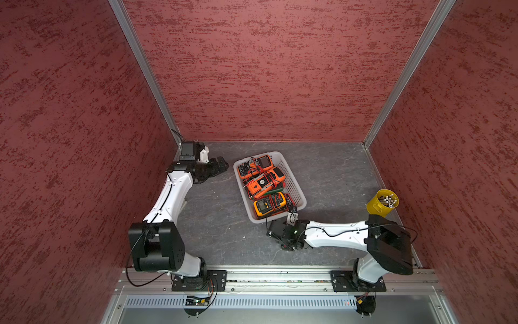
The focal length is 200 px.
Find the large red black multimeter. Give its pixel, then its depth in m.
(283, 202), 0.874 m
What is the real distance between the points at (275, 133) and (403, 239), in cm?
87.9
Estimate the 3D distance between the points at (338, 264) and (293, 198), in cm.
32.7
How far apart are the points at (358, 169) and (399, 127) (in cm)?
29.0
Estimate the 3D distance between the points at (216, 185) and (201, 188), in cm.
7.6
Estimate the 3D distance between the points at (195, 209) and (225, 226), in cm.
17.5
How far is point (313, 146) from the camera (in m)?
1.215
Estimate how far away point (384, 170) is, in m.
1.109
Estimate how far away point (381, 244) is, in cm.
43.6
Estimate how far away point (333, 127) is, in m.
1.184
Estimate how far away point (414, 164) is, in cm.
88.0
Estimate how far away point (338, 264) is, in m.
0.803
